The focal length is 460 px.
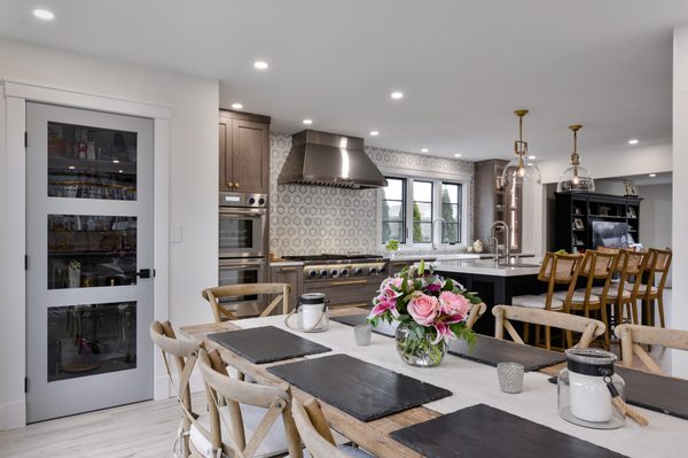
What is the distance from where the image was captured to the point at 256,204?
4516 mm

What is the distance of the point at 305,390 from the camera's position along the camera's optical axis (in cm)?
133

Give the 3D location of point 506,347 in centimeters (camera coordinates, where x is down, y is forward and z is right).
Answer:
(45, 175, 62)

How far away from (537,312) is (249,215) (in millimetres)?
3059

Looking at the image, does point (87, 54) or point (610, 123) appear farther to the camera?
point (610, 123)

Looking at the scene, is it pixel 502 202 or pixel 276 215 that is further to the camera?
pixel 502 202

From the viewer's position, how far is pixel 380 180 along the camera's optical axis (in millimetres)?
5832

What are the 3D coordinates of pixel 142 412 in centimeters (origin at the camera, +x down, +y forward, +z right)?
(125, 313, -137)

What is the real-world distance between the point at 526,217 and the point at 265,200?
502 cm

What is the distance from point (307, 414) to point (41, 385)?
2917 mm

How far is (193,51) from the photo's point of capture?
10.1 feet

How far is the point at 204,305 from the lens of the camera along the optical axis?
11.8ft

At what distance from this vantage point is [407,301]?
149 centimetres

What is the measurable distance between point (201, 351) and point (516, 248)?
7.11 metres

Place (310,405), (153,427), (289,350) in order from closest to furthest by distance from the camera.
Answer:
1. (310,405)
2. (289,350)
3. (153,427)

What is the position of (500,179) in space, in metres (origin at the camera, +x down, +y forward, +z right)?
(-0.54, 5.03, 1.71)

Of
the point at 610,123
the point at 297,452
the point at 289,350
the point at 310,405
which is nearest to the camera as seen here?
the point at 310,405

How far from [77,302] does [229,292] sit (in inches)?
47.6

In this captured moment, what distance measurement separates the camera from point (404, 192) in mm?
6977

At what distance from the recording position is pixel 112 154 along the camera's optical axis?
3.25m

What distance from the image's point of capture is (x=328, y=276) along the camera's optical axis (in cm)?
525

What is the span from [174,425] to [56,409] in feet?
2.72

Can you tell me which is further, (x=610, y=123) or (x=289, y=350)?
(x=610, y=123)
